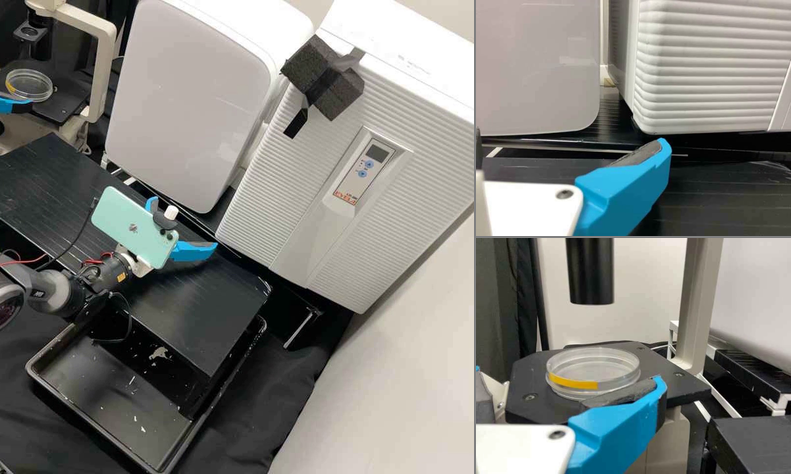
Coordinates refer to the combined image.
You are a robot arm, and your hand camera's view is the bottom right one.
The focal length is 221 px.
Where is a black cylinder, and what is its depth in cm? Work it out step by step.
Position in the image: (590, 272)
Opposite edges: (568, 271), (613, 271)
Size in pixels = 613 − 568 = 45 px
Physical size ≈ 4.2 cm
Distance = focal length × physical size ÷ size in pixels = 221 × 4.2 ÷ 45 = 20.6 cm
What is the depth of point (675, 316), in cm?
101.6
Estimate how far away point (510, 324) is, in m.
0.895
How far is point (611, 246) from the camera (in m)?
0.203
